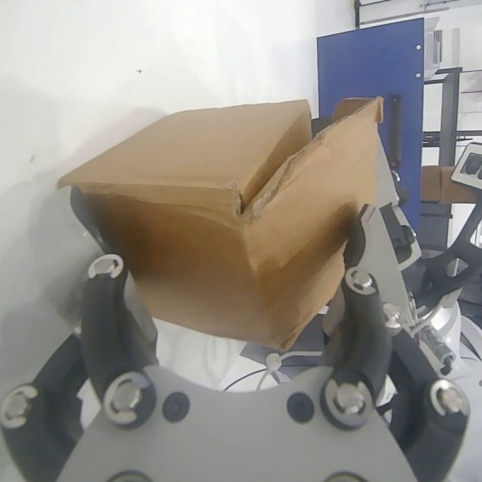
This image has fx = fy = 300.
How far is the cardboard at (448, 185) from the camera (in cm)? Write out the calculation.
Physical span ≈ 8.9 cm
Edge pixels: (448, 203), (449, 166)
Apparent span = √((449 - 448)² + (203 - 166)²) = 37 px
Depth = focal length × physical span / apparent span = 300 × 8.9 / 37 = 72.2 cm
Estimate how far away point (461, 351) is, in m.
0.234
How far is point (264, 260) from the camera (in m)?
0.097
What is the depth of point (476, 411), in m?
0.209
